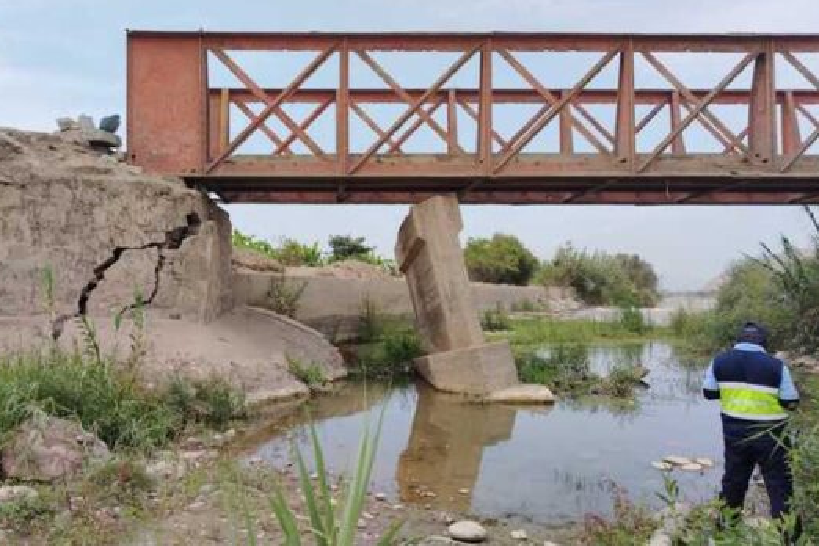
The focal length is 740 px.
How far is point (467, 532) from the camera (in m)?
4.312
